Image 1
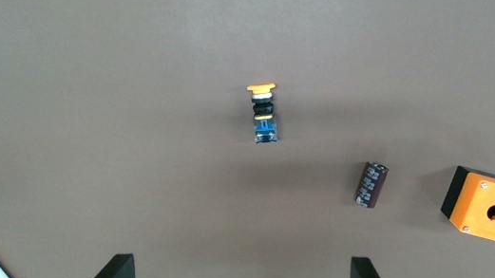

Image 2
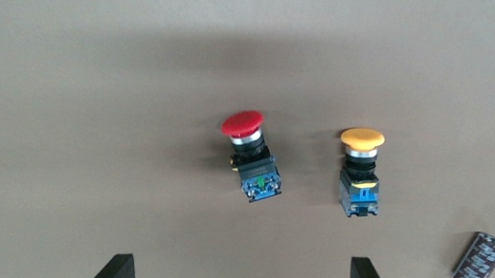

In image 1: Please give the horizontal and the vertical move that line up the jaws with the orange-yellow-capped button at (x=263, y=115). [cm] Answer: Approximately 0.5 cm right and 4.4 cm up.
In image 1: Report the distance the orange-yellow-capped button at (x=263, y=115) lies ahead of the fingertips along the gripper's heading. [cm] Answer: 34.0 cm.
